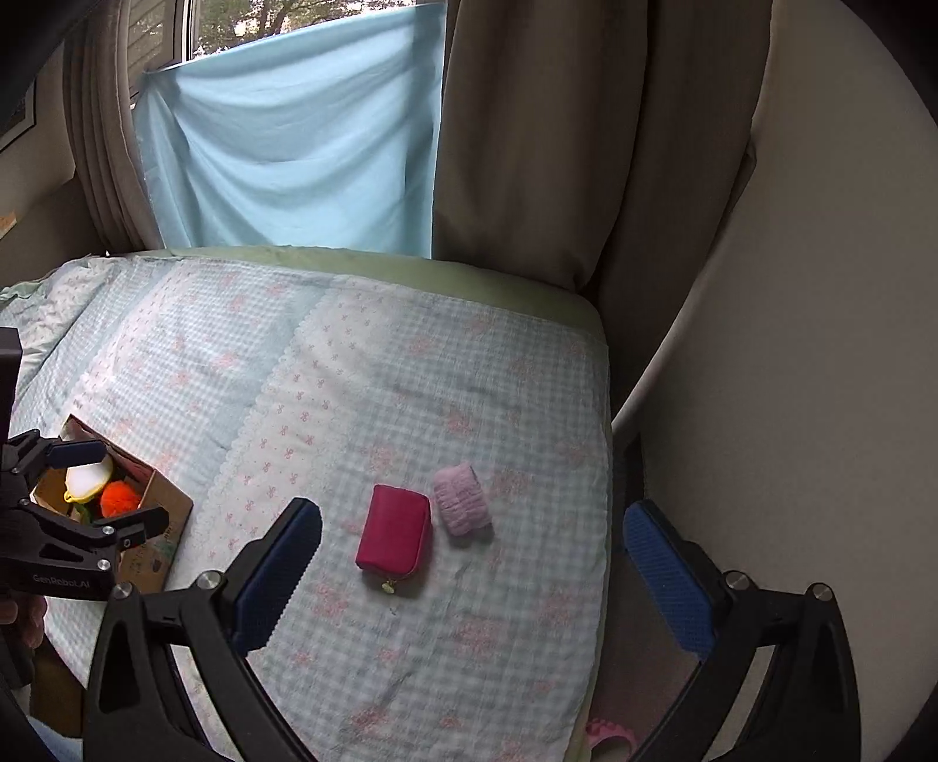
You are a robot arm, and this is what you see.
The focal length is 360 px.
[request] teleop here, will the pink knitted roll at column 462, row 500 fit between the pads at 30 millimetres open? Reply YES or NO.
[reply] NO
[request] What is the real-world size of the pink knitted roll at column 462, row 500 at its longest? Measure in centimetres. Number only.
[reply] 8.2
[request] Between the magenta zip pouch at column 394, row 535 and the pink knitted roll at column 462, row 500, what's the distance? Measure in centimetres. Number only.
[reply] 8.4
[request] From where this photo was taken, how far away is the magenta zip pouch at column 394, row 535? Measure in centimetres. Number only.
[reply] 36.3
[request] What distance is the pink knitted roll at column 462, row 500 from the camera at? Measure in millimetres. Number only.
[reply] 388
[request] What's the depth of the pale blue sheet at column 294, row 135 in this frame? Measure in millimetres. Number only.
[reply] 713
